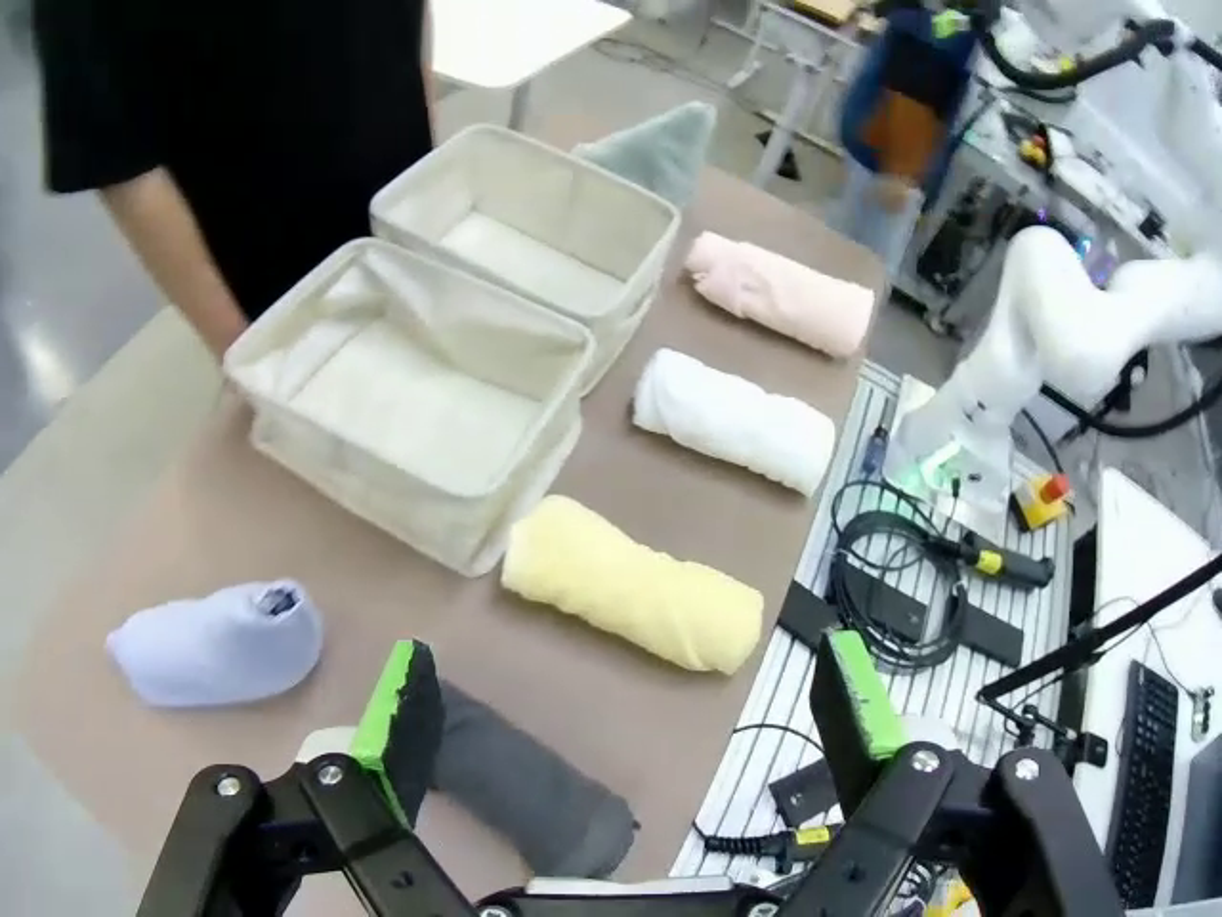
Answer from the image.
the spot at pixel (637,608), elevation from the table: 6.5 cm.
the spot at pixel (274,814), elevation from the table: 47.3 cm.
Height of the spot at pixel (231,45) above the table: 32.5 cm.
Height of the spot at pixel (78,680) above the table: 0.0 cm.
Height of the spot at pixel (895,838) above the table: 50.4 cm.
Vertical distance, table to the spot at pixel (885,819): 50.2 cm.
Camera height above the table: 58.6 cm.
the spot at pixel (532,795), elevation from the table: 7.2 cm.
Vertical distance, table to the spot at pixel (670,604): 7.2 cm.
